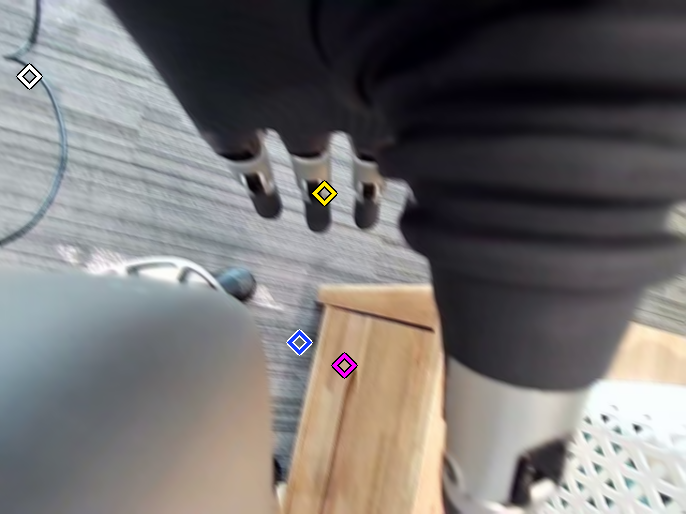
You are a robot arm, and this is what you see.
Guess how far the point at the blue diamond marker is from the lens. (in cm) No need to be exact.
58

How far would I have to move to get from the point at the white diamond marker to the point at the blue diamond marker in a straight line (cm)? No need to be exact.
58

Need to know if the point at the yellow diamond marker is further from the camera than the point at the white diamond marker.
nope

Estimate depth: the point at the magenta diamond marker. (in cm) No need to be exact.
40

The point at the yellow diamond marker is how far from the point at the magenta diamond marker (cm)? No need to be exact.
27

